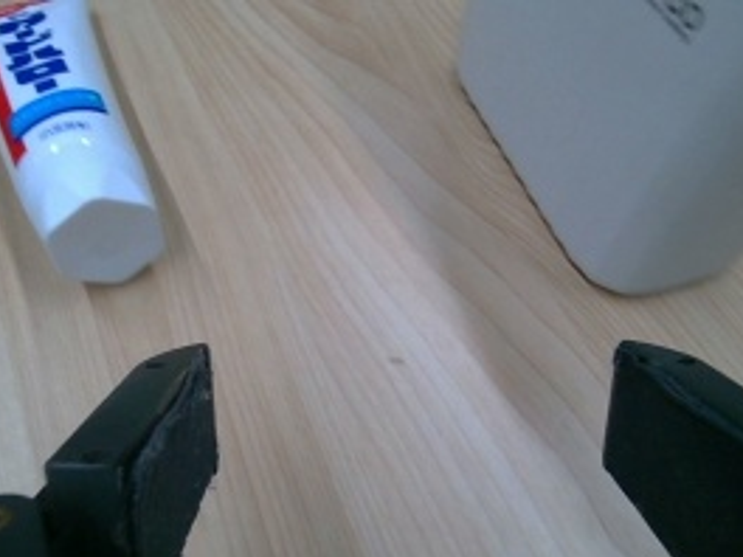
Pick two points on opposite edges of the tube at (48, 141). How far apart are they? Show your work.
Physical span ≈ 4.2 cm
Opposite edges: (7, 162), (120, 107)
Span in pixels = sqrt((120 - 7)^2 + (162 - 107)^2) = 126 px
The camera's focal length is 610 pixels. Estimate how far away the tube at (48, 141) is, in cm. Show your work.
Distance from the camera = focal length * physical span / span in pixels = 610 * 4.2 / 126 = 20.3 cm
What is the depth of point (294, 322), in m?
0.206
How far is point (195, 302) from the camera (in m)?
0.207
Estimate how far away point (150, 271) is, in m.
0.211
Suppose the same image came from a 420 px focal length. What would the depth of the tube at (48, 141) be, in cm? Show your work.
Distance from the camera = focal length * physical span / span in pixels = 420 * 4.2 / 126 = 14.0 cm
